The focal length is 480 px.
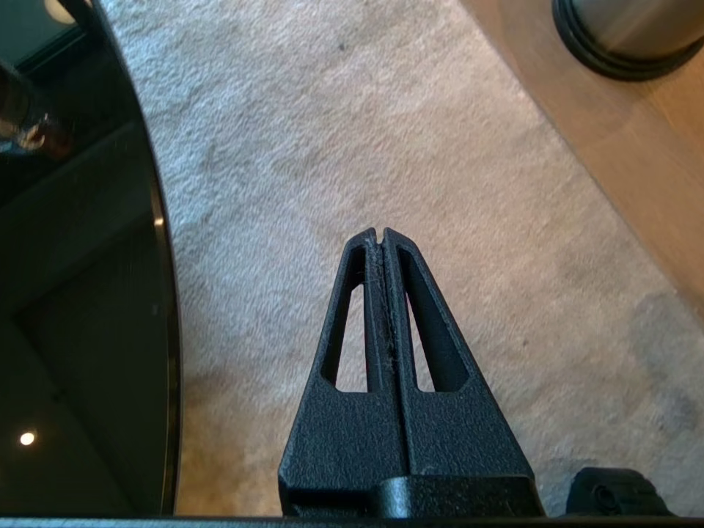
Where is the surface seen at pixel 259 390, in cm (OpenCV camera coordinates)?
(-12.6, 17.3, 64.1)

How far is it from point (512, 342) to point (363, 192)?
29.4 centimetres

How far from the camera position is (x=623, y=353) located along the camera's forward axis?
26.19 inches

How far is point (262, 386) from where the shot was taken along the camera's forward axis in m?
0.64

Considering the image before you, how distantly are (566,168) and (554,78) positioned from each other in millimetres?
136

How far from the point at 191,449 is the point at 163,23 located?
60.8 cm

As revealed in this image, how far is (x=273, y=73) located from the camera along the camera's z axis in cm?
69.0

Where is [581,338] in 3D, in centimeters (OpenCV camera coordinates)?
(31.7, 10.4, 66.6)

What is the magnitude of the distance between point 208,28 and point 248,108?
0.450ft

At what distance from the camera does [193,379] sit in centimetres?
63.8

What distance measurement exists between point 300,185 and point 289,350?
9.08 inches

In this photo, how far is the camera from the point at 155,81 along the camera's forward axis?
683mm

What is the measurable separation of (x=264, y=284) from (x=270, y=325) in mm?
56

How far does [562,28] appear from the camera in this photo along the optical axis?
709mm

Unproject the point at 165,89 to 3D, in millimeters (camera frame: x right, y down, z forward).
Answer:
(-270, -251, 682)

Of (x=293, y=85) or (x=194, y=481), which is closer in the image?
(x=194, y=481)

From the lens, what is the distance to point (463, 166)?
2.249 ft

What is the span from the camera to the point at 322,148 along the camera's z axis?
2.234 ft

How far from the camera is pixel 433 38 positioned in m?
0.70
